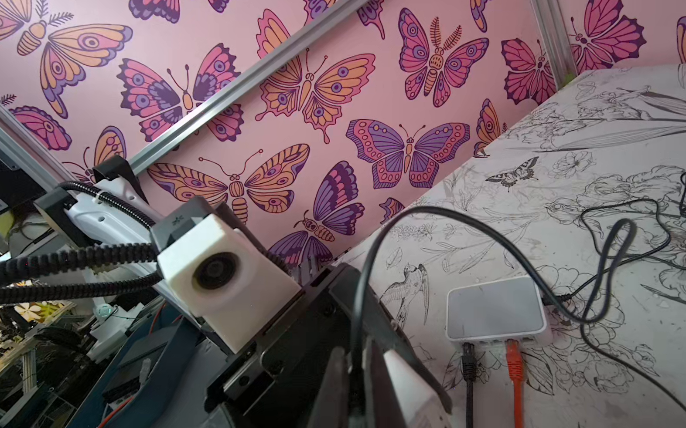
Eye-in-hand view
Input: Please tell me the depth of the orange lead near x=517, y=394 as seen from the camera. Measure in mm.
Output: 273 millimeters
Input: Give me the difference in range between the surface at x=462, y=21 and the black lead near x=469, y=394, the first being farther. Measure in mm.
Output: 306 millimeters
Input: What's the camera's distance to the surface at x=439, y=112 (mm)?
Output: 661 millimeters
Input: Given 800 millimeters, is the surface at x=525, y=173 nearer the camera than that? Write 1 for yes and 0 for no.
Output: 1
Input: Which is closer: the surface at x=656, y=378, the surface at x=391, y=33?
Output: the surface at x=656, y=378
Input: I need to know if the surface at x=320, y=222 is closer than 2000 millimeters to the camera. Write 1 for yes and 0 for no.
Output: 1
